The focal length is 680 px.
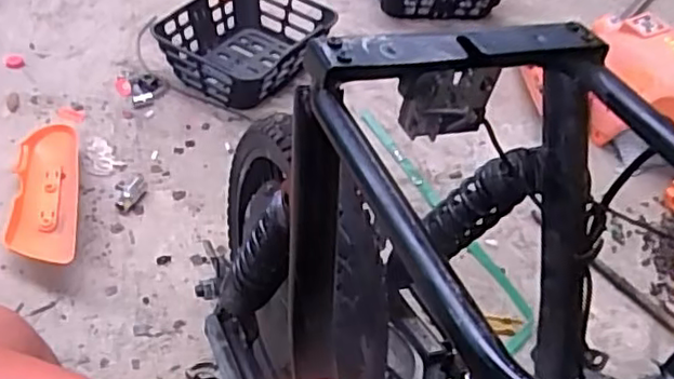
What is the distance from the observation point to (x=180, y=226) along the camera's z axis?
1064 millimetres

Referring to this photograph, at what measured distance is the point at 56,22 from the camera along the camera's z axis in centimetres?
140.9

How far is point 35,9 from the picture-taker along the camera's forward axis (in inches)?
55.99

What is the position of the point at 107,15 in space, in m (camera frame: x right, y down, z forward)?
(-0.500, -0.381, 1.447)

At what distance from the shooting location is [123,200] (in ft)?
3.50

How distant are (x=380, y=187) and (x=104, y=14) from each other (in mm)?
1272

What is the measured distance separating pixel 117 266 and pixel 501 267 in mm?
605

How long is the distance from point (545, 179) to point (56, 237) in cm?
76.3

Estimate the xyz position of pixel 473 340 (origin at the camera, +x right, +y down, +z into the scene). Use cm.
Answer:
(5.6, 6.3, 29.4)

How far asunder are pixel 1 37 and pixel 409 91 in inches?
46.26

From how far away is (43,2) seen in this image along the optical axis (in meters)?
1.44

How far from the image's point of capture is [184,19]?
134.3 cm

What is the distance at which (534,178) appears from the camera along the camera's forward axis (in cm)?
53.6

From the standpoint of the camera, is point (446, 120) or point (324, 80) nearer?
point (324, 80)

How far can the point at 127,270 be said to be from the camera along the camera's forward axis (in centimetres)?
98.8

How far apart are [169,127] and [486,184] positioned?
0.77m

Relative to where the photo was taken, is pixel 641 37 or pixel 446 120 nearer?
pixel 446 120

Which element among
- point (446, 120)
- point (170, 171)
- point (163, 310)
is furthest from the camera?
point (170, 171)

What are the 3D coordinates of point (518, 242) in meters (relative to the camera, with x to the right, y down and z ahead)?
(0.292, 0.086, 1.150)

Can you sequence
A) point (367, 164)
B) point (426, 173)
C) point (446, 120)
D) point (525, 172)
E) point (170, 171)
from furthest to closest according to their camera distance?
point (426, 173), point (170, 171), point (525, 172), point (446, 120), point (367, 164)

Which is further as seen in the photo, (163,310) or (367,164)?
(163,310)

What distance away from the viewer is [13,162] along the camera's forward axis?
3.570 ft

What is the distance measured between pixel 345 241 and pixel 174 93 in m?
0.76
